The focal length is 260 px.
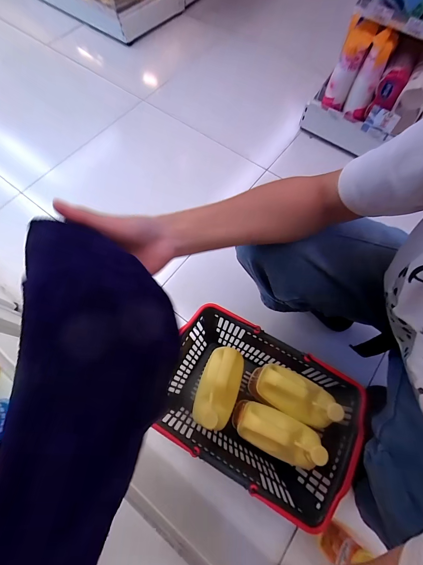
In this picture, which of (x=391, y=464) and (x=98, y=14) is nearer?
(x=391, y=464)

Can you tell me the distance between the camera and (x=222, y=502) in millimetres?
589

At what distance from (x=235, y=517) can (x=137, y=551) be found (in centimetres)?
28.6

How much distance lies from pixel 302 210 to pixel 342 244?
11.6cm

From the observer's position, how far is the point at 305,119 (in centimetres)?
96.2

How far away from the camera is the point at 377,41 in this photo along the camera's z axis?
74.3 cm

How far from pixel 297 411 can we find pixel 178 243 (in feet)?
1.242

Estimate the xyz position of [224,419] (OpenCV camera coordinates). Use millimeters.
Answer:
(24, 255, 491)

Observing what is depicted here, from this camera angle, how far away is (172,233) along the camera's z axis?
31.0cm

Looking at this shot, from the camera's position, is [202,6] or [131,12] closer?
[131,12]

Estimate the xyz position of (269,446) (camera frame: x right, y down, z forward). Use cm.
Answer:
(10.2, 28.5, 46.0)

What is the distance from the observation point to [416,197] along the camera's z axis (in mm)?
255

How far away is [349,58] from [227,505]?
1.226 m

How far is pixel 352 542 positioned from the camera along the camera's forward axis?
47.2 centimetres

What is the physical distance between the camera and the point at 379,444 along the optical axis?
347mm

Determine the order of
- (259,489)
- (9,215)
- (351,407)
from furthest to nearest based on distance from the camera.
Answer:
(9,215)
(351,407)
(259,489)

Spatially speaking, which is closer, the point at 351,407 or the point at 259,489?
the point at 259,489

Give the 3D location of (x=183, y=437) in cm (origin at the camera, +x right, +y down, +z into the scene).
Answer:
(-5.1, 27.4, 46.8)

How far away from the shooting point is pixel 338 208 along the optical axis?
0.336m

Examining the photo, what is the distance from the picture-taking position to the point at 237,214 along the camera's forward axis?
1.062ft

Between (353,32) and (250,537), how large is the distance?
134.5cm

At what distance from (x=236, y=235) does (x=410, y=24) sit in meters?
0.880

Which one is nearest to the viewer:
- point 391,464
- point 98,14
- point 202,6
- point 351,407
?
point 391,464
